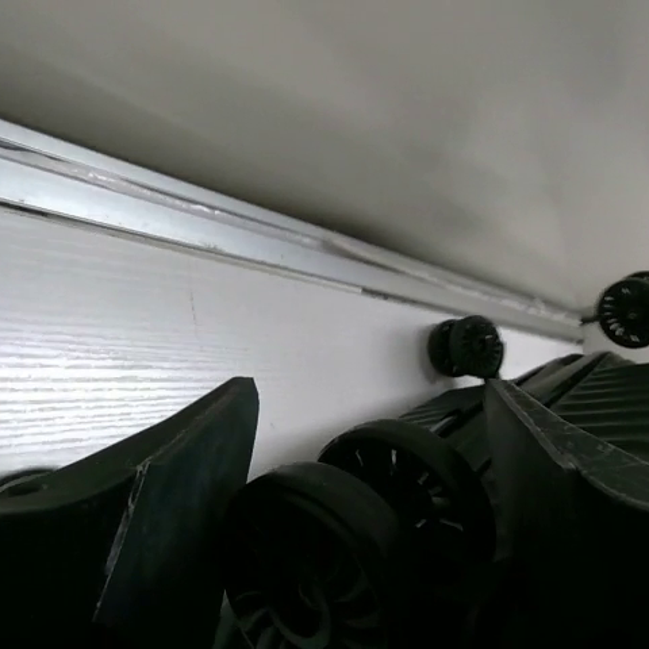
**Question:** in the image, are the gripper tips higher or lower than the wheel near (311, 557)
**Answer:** higher

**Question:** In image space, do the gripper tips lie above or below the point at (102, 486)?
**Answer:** above

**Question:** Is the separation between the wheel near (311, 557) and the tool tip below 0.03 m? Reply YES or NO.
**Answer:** NO

